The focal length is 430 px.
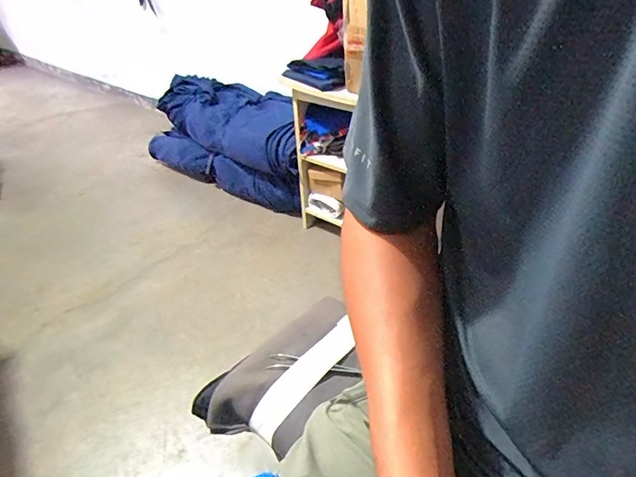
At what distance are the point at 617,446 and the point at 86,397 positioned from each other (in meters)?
1.147

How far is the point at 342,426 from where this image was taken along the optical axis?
388mm

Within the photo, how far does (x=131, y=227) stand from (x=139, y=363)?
2.496 feet

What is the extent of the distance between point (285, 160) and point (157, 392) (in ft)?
2.814

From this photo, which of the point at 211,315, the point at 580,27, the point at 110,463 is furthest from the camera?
the point at 211,315

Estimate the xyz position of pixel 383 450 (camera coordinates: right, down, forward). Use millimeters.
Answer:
(41, 135, 272)

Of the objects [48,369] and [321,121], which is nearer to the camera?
[48,369]

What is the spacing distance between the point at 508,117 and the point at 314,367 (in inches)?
16.72

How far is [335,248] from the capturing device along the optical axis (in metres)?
1.521

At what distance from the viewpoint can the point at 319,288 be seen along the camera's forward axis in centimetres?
138.6

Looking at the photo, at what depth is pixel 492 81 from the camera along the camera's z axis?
0.224 metres

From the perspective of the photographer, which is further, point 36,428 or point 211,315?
point 211,315

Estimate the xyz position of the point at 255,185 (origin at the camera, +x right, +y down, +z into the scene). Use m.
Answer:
(-0.248, -0.209, 1.684)

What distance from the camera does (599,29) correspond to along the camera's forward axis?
0.178 metres

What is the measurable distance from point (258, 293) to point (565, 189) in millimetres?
1239

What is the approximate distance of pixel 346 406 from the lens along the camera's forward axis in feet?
1.327

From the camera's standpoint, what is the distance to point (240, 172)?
5.561 feet

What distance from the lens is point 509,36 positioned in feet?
0.674

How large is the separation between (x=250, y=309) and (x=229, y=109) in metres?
0.839

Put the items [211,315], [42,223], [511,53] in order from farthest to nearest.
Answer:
[42,223] → [211,315] → [511,53]

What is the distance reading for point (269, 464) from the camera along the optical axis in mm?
948

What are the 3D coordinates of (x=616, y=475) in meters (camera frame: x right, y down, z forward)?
(0.168, 0.134, 0.240)

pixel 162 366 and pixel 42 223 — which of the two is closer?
pixel 162 366
